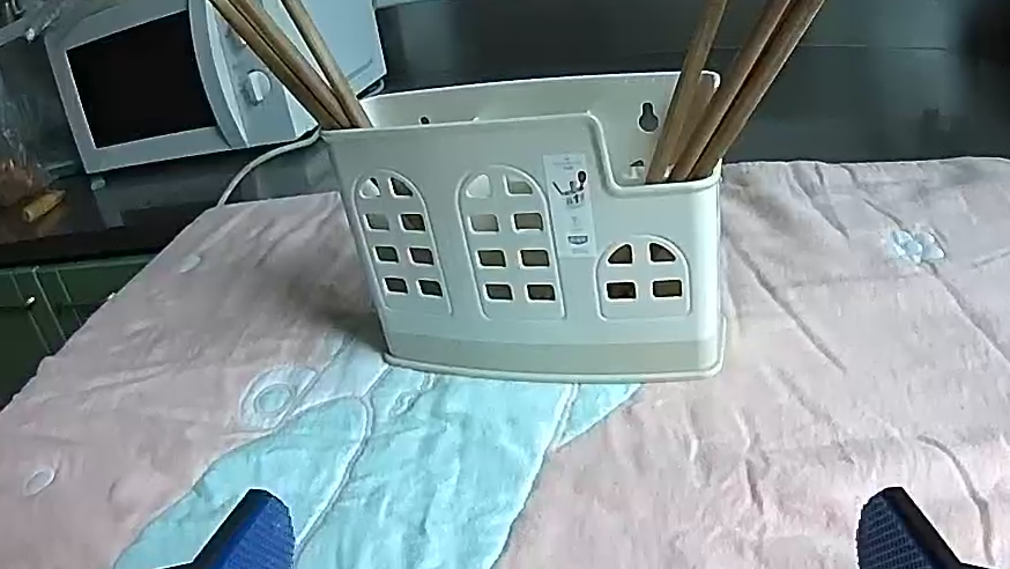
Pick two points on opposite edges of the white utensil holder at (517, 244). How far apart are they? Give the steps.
Actual size: about 15.6 cm
Edges: (518, 82), (530, 379)
Apparent size = sqrt((530 - 518)^2 + (379 - 82)^2) = 297 px
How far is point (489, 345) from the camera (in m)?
0.375
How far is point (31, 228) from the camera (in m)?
0.818
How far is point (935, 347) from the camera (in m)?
0.352
